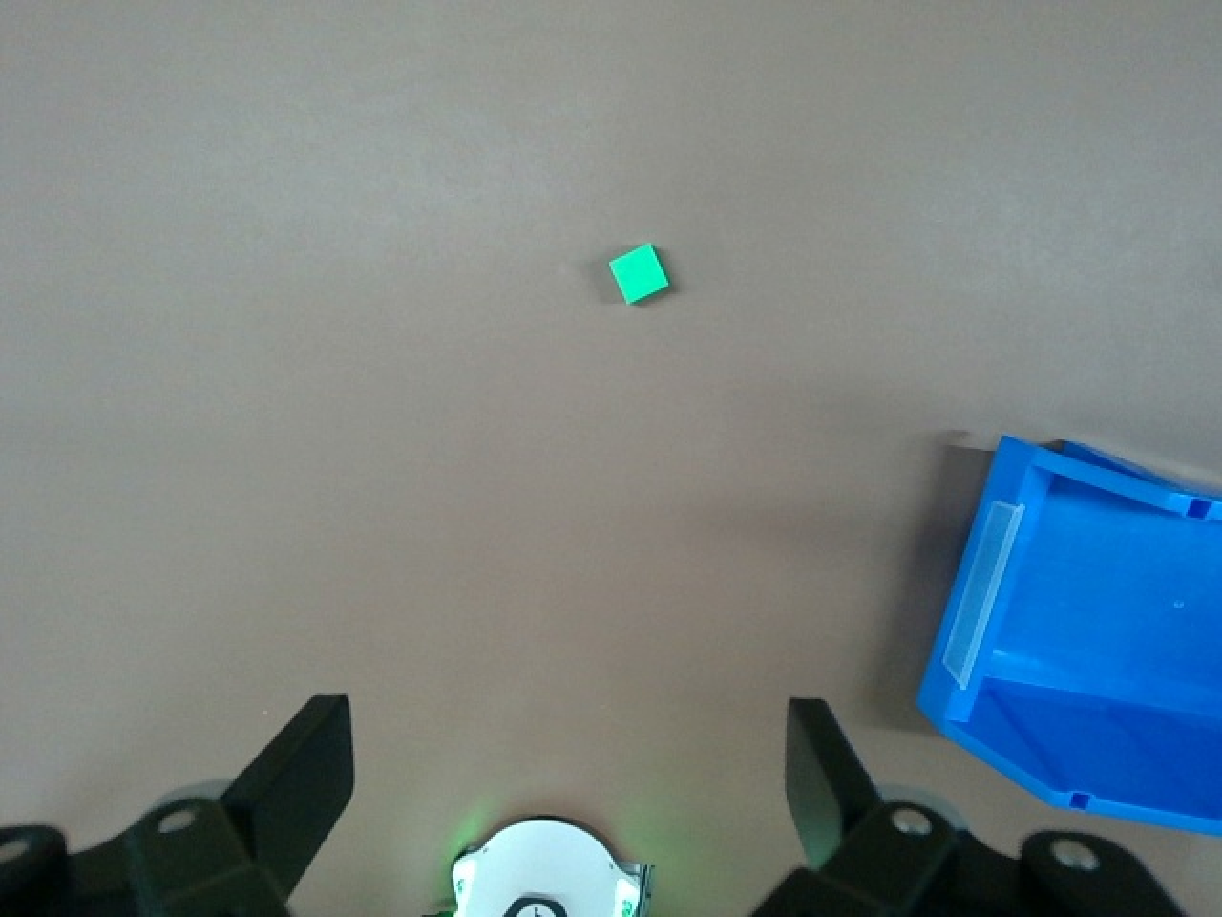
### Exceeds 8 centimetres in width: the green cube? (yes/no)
no

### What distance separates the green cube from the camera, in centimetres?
57.9 centimetres

